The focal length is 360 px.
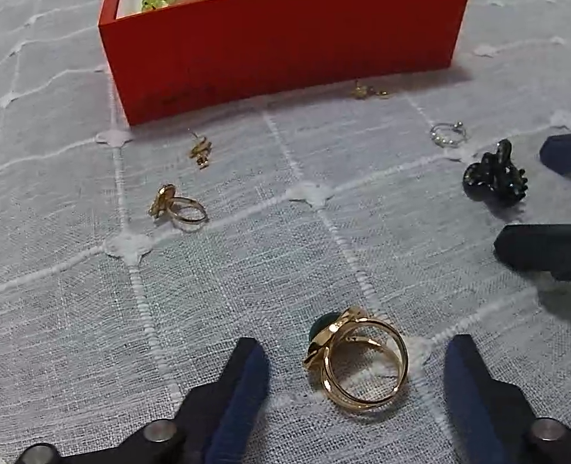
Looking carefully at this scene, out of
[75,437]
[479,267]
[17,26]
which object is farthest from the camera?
[17,26]

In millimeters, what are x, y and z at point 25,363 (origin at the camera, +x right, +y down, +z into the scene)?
(-92, 44, 123)

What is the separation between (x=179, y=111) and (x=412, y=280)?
0.433 feet

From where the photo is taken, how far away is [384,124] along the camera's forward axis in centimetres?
18.7

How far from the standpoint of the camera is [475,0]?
282 millimetres

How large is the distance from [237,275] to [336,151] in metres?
0.070

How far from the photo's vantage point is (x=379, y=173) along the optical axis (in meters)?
0.168

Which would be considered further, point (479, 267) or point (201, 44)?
point (201, 44)

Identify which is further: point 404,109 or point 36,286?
point 404,109

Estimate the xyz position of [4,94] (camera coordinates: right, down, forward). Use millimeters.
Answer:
(-185, -85, 222)

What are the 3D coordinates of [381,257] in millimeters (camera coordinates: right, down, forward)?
(33, 9, 144)

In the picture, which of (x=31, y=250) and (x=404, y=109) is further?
(x=404, y=109)

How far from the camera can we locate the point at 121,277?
14.3 cm

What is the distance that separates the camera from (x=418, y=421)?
0.356 feet

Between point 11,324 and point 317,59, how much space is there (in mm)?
173

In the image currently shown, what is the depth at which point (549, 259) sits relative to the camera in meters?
0.120

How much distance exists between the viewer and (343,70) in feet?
0.653

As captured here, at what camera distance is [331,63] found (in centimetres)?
19.4

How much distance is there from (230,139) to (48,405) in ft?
0.421

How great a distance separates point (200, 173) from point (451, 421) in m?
0.130

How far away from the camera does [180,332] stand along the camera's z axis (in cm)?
13.0

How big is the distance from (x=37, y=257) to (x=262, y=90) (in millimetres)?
127

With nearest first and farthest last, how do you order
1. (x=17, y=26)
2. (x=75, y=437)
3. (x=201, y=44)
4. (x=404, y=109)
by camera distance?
(x=75, y=437)
(x=201, y=44)
(x=404, y=109)
(x=17, y=26)
